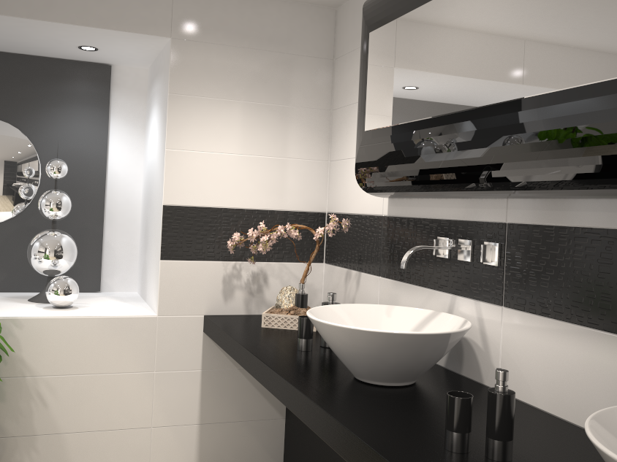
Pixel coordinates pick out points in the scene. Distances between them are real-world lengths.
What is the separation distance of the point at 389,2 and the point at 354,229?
117 cm

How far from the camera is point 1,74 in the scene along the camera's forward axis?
3.65 metres

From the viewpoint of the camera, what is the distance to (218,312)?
336 centimetres

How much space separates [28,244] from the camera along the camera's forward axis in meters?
3.76

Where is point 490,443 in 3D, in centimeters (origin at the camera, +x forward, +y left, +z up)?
(157, -43, -50)

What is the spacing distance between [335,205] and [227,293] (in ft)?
2.41

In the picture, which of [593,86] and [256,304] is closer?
[593,86]

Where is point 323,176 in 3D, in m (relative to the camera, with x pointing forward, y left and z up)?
(3.54, -0.08, 0.30)

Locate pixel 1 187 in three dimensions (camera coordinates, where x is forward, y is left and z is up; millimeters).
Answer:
(3644, 1761, 251)

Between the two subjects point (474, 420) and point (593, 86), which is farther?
point (474, 420)

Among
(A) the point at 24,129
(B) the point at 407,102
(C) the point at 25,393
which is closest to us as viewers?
(B) the point at 407,102

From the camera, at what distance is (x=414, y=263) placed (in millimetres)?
2700

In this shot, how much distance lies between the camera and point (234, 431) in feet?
11.2

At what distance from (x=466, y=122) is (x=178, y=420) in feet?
7.18

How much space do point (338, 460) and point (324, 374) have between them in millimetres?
793

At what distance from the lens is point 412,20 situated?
7.38ft

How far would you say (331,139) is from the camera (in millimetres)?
3530

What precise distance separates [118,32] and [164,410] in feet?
6.25

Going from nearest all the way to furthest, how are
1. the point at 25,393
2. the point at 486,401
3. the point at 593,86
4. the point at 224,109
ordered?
the point at 593,86, the point at 486,401, the point at 25,393, the point at 224,109

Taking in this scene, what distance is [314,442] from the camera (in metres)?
3.14

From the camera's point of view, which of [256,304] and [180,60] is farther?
[256,304]

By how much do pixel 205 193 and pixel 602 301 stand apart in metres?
2.04

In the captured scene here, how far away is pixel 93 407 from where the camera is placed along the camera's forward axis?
315 cm
